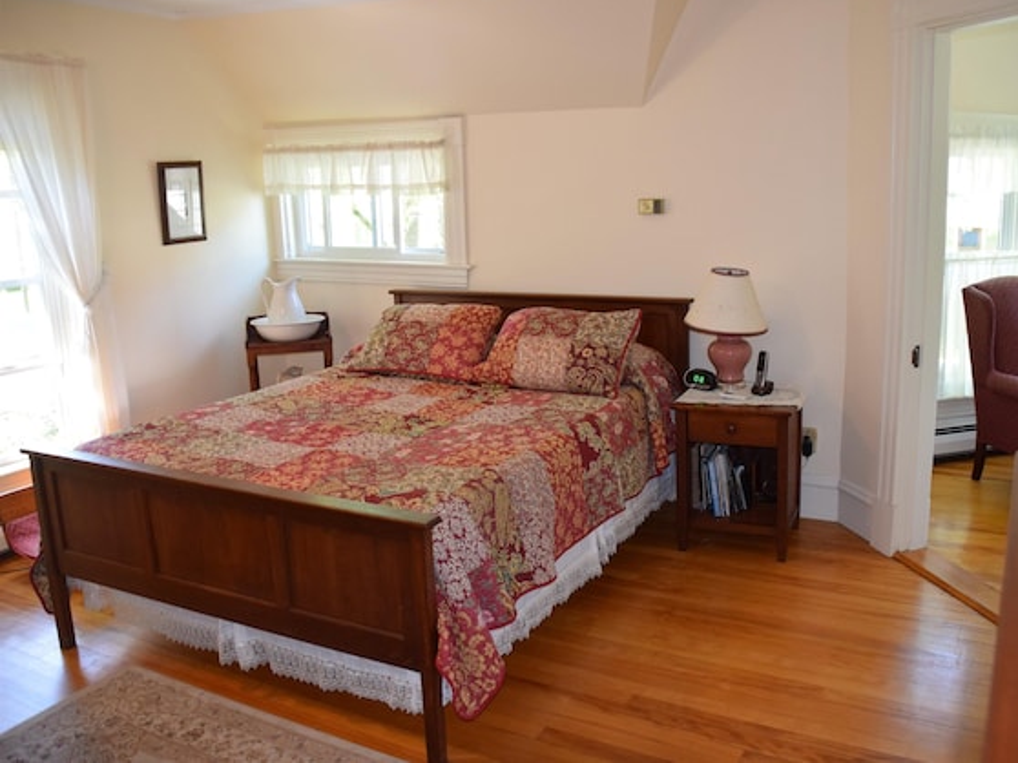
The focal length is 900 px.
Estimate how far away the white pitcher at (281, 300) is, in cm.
459.8
